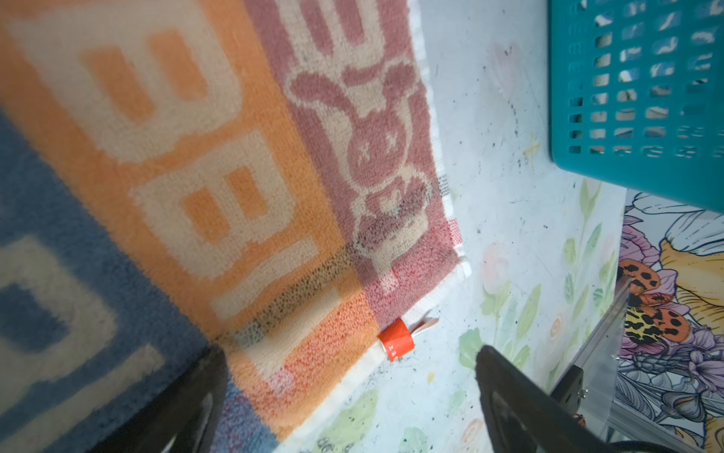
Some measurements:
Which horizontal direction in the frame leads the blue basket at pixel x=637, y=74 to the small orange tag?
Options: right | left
left
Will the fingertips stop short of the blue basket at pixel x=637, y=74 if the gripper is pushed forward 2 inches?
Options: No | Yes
Yes
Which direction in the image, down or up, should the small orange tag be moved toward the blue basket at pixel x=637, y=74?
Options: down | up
up
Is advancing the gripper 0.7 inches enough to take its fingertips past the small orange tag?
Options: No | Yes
No
